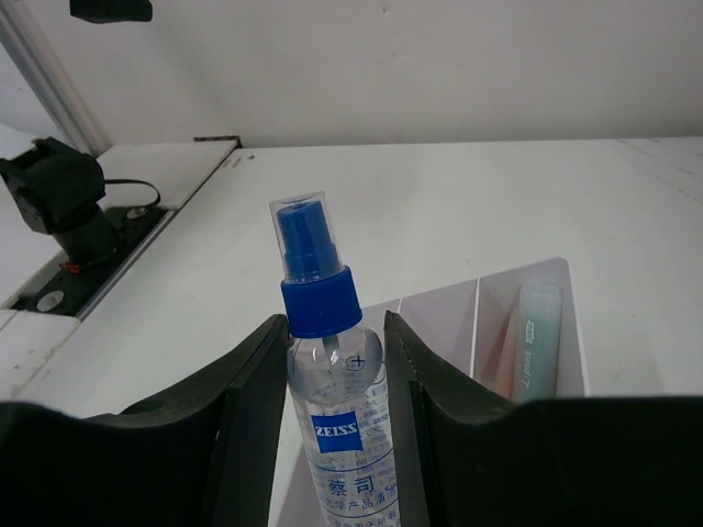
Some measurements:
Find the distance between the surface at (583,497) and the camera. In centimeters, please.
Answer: 2.9 centimeters
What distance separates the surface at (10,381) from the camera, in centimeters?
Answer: 42.0 centimeters
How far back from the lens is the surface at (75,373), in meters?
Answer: 0.418 meters
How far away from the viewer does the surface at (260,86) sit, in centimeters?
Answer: 66.5 centimeters
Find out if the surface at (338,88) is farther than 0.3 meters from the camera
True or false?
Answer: true
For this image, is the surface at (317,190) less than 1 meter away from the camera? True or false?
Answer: true
